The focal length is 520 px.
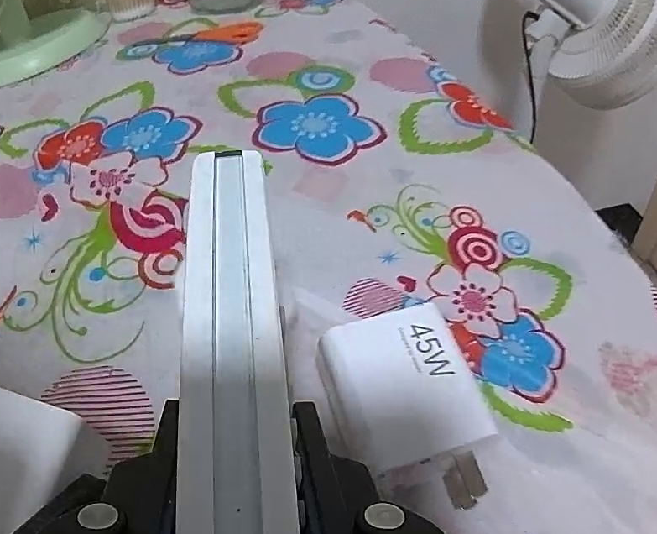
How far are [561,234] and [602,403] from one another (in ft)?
0.31

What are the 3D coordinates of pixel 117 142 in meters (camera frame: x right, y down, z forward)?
(-0.137, -0.084, 0.316)

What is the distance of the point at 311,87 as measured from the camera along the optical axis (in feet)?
1.16

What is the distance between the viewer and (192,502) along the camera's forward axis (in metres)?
0.07

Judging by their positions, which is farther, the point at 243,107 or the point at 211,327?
the point at 243,107

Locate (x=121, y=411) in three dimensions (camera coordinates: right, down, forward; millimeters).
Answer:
(-79, 56, 182)

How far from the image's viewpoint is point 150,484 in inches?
3.18

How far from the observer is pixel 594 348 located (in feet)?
0.66

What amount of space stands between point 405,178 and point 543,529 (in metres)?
0.19

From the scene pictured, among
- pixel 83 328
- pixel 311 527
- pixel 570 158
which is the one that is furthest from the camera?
pixel 570 158

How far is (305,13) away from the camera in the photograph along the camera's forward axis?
1.557 feet

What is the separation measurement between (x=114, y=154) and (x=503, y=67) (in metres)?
0.72

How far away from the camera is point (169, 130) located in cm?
32.0

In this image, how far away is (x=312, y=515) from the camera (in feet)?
0.26

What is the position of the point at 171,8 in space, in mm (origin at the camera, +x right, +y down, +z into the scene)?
(-168, -298, 520)

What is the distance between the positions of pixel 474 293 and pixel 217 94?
23.5 centimetres

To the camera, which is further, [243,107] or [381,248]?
[243,107]

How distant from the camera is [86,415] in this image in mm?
180

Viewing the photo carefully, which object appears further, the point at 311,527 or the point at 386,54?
the point at 386,54

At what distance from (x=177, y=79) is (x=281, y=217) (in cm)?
19.6

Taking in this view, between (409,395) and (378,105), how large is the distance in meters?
0.23

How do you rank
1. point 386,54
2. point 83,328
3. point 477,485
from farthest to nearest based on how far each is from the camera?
1. point 386,54
2. point 83,328
3. point 477,485

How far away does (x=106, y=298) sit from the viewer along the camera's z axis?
222 millimetres
